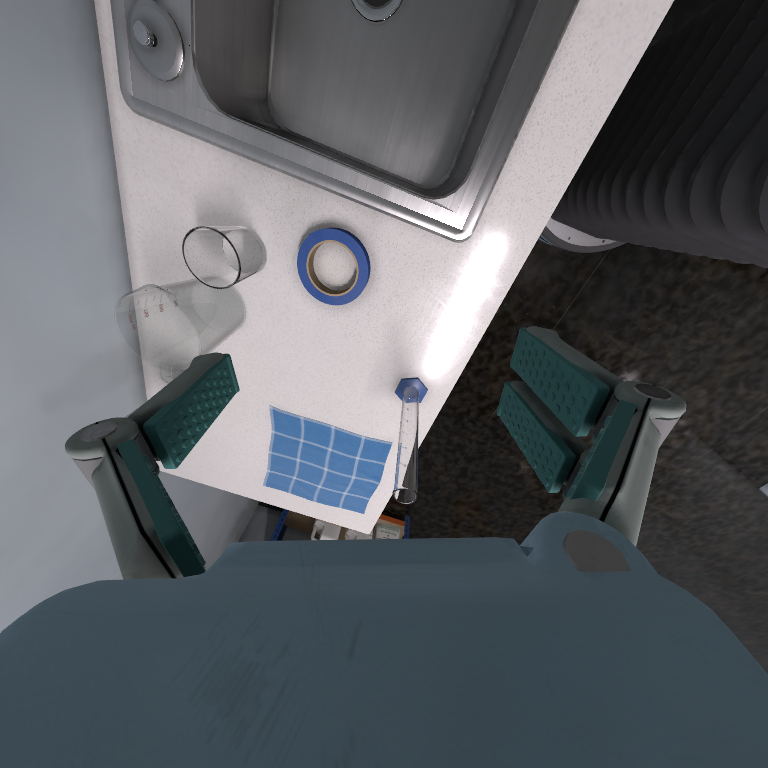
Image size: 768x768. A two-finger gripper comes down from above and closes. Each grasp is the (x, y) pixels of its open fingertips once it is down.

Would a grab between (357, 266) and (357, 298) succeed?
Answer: No

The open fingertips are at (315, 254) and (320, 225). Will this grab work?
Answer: No

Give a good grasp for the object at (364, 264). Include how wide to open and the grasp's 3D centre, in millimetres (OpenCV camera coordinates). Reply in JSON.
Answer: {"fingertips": [[309, 227], [326, 252]], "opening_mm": 42, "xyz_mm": [-101, -222, 450]}

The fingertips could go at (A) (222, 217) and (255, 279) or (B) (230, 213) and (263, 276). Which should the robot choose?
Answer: A

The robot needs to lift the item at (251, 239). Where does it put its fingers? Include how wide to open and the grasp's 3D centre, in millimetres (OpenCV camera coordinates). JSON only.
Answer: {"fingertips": [[226, 219], [254, 281]], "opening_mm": 84, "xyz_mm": [-204, -189, 417]}

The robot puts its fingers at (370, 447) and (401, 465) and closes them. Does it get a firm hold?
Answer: No

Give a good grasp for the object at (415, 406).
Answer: [[386, 473], [426, 476]]

